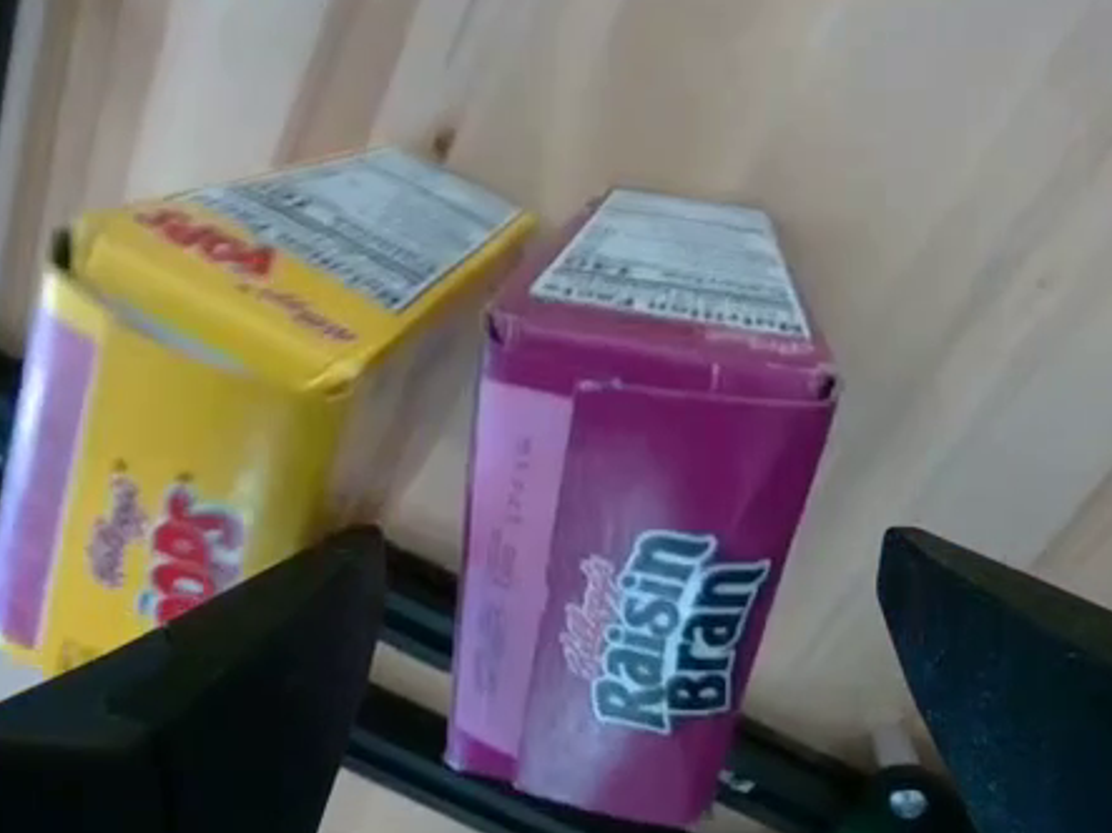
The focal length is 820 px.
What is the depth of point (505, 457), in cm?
10.2
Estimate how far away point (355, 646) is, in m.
0.094
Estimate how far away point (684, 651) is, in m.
0.101
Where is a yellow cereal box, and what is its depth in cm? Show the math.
Location: (192, 420)
Opposite edges: (44, 280), (329, 476)
Apparent size = sqrt((329 - 44)^2 + (476 - 280)^2) = 346 px
Actual size ≈ 4.1 cm
Distance = focal length * actual size / apparent size = 820 * 4.1 / 346 = 9.7 cm
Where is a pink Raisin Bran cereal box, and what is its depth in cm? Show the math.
Location: (638, 520)
Opposite edges: (473, 481), (793, 530)
Apparent size = sqrt((793 - 473)^2 + (530 - 481)^2) = 324 px
Actual size ≈ 4.0 cm
Distance = focal length * actual size / apparent size = 820 * 4.0 / 324 = 10.1 cm
